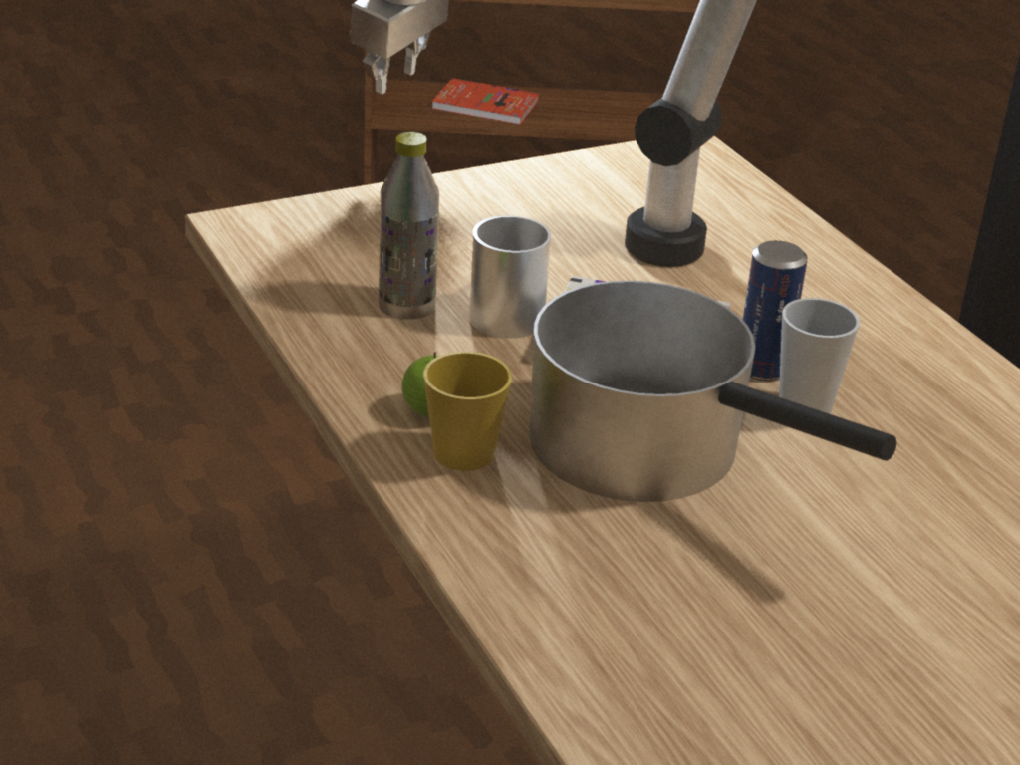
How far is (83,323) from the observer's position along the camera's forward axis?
3292mm

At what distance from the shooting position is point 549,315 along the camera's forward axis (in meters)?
1.597

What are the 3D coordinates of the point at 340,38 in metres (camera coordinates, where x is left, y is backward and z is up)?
(0.450, -4.563, 0.912)

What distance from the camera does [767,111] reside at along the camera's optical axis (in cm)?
431.5

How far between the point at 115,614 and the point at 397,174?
1.159 m

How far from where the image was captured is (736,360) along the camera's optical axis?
1600 millimetres

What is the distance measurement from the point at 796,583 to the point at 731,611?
0.071 m

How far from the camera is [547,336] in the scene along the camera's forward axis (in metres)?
1.607

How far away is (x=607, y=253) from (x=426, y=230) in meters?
0.272

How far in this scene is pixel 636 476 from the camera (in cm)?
151.9

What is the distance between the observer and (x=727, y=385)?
1491 millimetres

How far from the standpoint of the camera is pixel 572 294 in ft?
5.299

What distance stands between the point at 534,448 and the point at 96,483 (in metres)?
1.470

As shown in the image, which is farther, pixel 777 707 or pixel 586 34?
pixel 586 34

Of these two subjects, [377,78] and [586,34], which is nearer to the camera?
[377,78]

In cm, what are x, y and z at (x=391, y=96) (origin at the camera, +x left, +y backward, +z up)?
(24.3, -355.1, 59.1)

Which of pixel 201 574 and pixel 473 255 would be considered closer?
pixel 473 255
